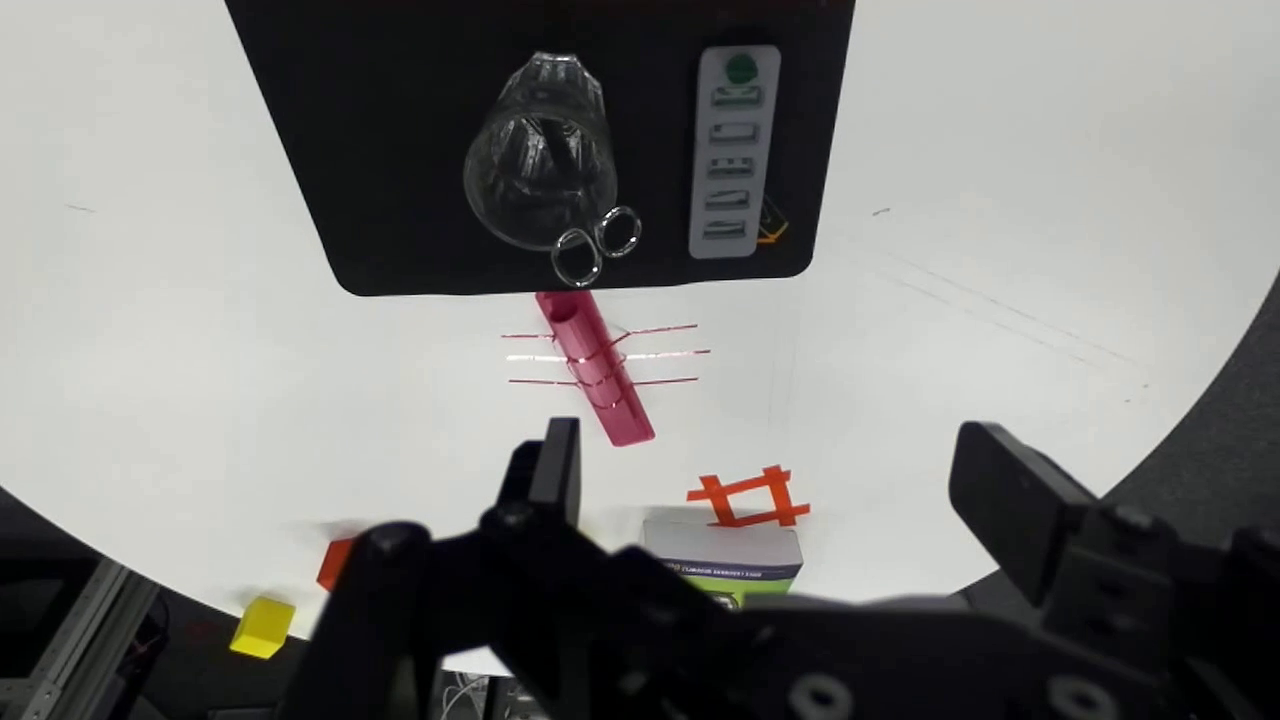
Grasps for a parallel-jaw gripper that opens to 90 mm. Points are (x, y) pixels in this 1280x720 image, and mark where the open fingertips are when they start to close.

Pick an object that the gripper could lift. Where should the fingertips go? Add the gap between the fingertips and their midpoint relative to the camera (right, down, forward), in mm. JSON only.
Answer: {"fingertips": [[558, 369], [649, 387]], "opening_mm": 83, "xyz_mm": [-22, 17, 604]}

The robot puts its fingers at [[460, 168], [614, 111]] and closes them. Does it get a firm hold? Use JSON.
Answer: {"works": true}

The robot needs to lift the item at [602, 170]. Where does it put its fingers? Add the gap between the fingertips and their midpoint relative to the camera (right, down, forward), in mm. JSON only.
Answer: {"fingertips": [[465, 126], [625, 159]], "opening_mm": 90, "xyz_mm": [-46, -121, 383]}

